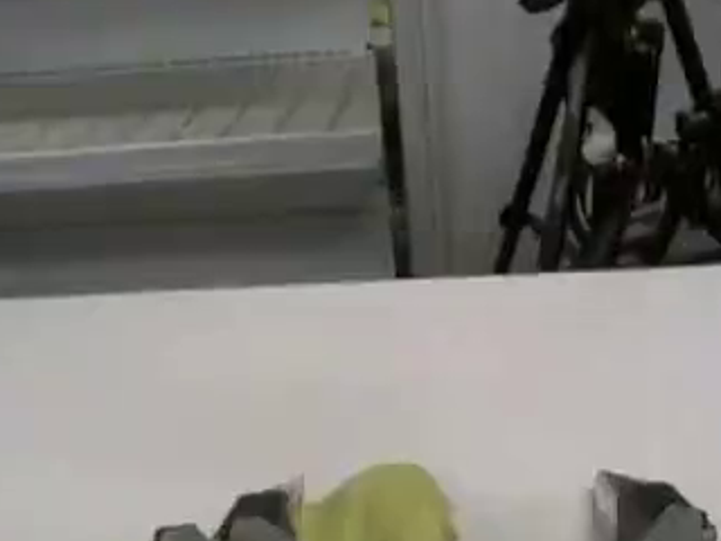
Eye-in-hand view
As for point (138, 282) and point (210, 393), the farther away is point (138, 282).
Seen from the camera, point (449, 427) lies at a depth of 24.9 cm.
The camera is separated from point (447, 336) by 30.1 cm.
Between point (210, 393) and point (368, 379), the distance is 6.0 cm.
